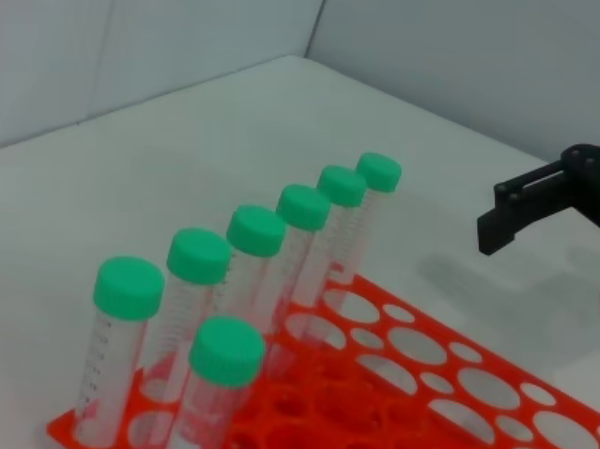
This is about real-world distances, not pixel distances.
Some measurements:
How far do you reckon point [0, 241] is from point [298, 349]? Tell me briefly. Going straight from point [0, 241] to point [298, 349] covers 7.3 inches.
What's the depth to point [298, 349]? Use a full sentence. Relative to the camera, point [298, 349] sits at a depth of 15.2 inches.
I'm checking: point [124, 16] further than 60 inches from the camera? No.
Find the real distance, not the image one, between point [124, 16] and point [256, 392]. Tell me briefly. The straight-line distance between point [124, 16] and point [256, 392] is 14.5 inches.
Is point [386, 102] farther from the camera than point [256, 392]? Yes.
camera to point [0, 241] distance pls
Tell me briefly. From the lens, point [0, 241] is about 18.5 inches away.
